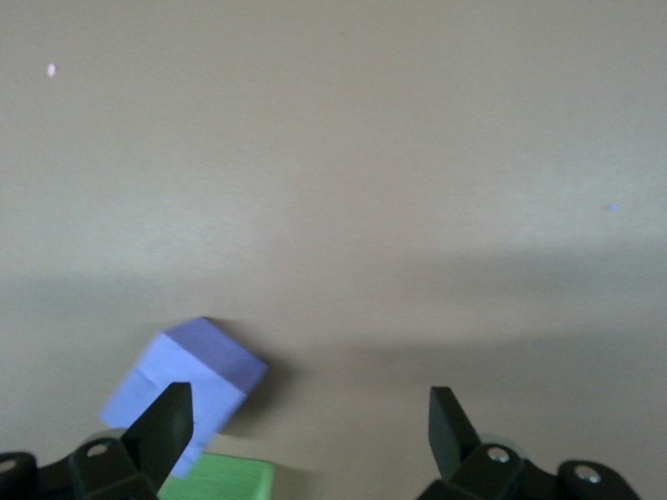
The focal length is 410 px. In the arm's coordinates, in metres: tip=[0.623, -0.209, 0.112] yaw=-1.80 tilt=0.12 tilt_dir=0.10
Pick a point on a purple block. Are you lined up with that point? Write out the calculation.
Purple block: pixel (193, 353)
Going straight down, the gripper lands at: (329, 348)
Gap right in the picture ≈ -0.073 m
Gap up in the picture ≈ 0.009 m
Picture right, in the arm's axes = (cos(yaw), sin(yaw)) = (cos(-1.80), sin(-1.80)) = (-0.227, -0.974)
Picture up, in the arm's axes = (-sin(yaw), cos(yaw)) = (0.974, -0.227)
Move = gap right × picture right + gap up × picture up = -0.073 × (-0.227, -0.974) + 0.009 × (0.974, -0.227) = (0.025, 0.069) m
Target = tip + move = (0.623, -0.209) + (0.025, 0.069) = (0.648, -0.140) m
Distance to move = √(0.025² + 0.069²) = 0.073 m
Lined up (within 0.02 m)? 0.073 ≥ 0.02, so no
